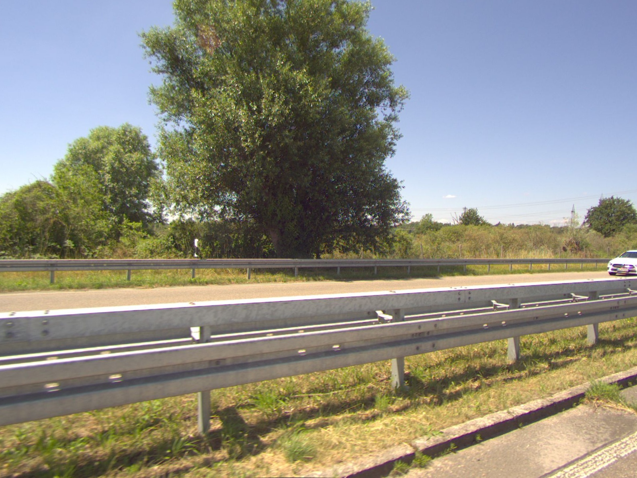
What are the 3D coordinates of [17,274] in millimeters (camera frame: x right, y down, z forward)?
(-9092, 1017, 11348)

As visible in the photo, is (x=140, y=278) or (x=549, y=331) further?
(x=140, y=278)

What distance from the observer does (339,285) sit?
488 inches

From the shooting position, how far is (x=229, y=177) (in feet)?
58.3

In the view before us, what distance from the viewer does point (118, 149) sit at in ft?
94.6

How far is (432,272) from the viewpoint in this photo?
1791cm

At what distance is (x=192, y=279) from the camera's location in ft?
40.3

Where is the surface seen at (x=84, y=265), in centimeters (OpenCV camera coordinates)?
(-677, 74, 1099)

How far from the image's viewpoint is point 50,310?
24.1ft

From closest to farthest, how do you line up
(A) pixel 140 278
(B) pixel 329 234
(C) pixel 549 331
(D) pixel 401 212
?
(C) pixel 549 331 < (A) pixel 140 278 < (B) pixel 329 234 < (D) pixel 401 212

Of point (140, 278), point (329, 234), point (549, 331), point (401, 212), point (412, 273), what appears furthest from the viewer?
point (401, 212)

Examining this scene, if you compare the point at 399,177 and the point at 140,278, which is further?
the point at 399,177

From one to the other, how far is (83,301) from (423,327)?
7.69m

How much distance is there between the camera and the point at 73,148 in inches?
1118

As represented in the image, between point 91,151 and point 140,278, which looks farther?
point 91,151

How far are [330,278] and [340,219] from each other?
5.91m

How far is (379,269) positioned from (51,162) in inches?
1086

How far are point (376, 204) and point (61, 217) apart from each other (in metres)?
14.5

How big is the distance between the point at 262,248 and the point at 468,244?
24343mm

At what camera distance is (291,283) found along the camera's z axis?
12.6 m

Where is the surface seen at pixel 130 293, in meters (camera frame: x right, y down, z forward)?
(-4.81, 1.34, 9.77)

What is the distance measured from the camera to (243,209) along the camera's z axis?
17.1 m

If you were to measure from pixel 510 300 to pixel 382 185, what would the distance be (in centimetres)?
1413
